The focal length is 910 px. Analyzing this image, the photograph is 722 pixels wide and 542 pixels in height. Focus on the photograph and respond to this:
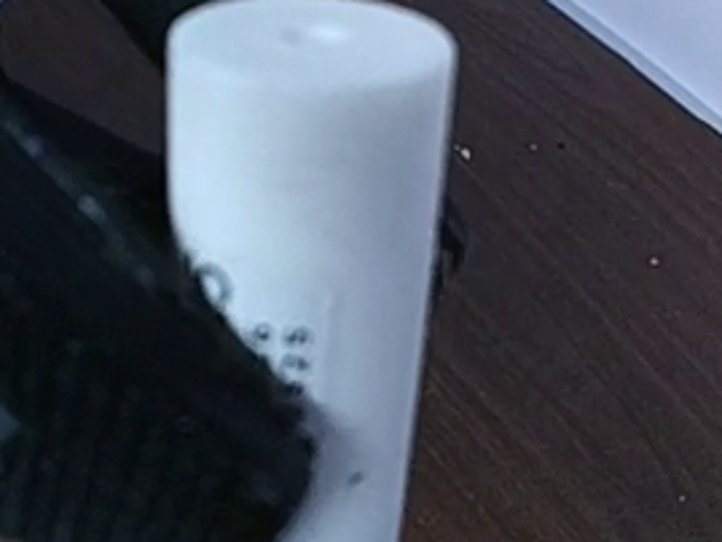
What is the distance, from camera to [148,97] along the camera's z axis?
0.582 m

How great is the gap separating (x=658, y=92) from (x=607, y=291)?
196 mm

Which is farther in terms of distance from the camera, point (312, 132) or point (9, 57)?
point (9, 57)

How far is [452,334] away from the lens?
0.498m

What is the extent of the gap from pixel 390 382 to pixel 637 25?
26.89 inches

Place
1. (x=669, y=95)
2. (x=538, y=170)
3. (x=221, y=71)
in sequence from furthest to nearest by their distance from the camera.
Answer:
(x=669, y=95)
(x=538, y=170)
(x=221, y=71)

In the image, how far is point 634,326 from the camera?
20.23 inches

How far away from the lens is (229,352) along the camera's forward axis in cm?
4.7

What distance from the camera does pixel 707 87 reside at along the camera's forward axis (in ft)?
2.107

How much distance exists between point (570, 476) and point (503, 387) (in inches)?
2.37

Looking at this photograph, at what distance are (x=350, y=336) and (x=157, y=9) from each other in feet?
0.108

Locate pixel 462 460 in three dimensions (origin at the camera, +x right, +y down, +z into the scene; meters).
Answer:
(0.052, 0.095, 0.453)

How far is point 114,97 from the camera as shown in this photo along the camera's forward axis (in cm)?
57.8

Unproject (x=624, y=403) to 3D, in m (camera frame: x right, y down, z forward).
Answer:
(0.144, 0.073, 0.482)

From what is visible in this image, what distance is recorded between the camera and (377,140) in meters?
0.043

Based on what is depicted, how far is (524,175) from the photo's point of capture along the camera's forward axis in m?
0.575

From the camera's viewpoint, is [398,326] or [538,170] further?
[538,170]

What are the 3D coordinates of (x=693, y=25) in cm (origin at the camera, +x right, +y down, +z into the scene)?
(24.8, -17.5, 62.6)

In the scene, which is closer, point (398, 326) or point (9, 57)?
point (398, 326)

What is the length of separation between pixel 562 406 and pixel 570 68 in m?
0.280

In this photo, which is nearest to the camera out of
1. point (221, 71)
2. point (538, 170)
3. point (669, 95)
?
point (221, 71)

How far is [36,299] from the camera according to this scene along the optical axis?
41 millimetres

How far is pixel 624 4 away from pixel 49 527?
691mm
